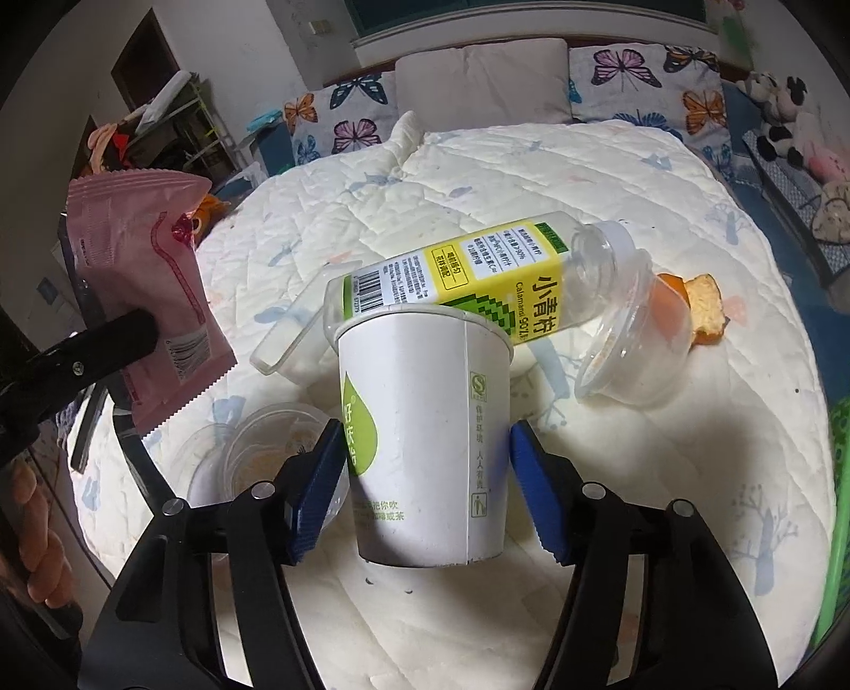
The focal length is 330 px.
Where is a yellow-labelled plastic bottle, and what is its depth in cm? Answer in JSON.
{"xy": [477, 275], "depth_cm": 13.6}
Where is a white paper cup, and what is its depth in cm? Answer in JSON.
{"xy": [425, 440], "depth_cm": 9.3}
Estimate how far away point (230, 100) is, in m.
1.196
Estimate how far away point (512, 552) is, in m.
0.112
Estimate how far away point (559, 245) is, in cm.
13.6
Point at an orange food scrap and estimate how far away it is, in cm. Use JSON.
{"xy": [695, 308], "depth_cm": 13.3}
